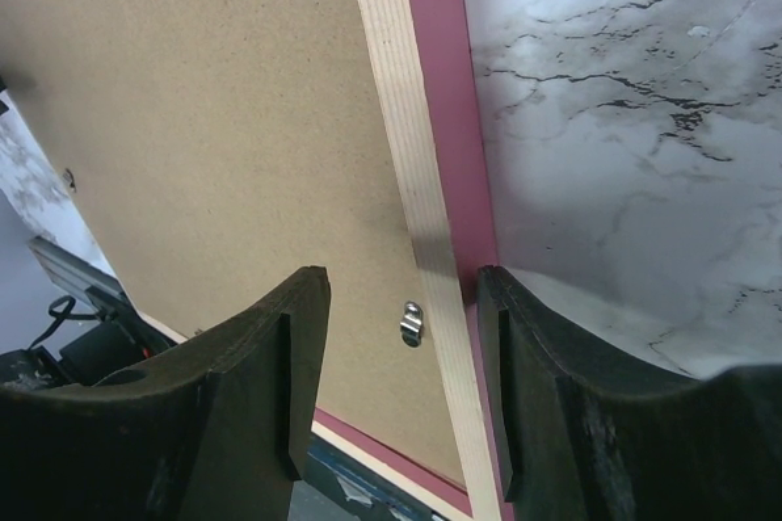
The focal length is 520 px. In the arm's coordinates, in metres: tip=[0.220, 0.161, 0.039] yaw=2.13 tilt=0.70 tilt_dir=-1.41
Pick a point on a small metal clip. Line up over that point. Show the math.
Small metal clip: at (412, 318)
Going straight down, the gripper lands at: (409, 270)
Offset right in the picture ≈ -0.007 m
Offset up in the picture ≈ -0.034 m
Picture right, in the arm's axes = (cos(yaw), sin(yaw)) = (cos(2.13), sin(2.13)) = (-0.531, 0.848)
Picture up, in the arm's axes = (-sin(yaw), cos(yaw)) = (-0.848, -0.531)
Move = offset right × picture right + offset up × picture up = -0.007 × (-0.531, 0.848) + (-0.034) × (-0.848, -0.531) = (0.033, 0.012) m
Goal = tip + move = (0.220, 0.161) + (0.033, 0.012) = (0.253, 0.173) m
Length of the move = √(0.033² + 0.012²) = 0.035 m
Lined up before moving (within 0.02 m)? 0.035 ≥ 0.02, so no
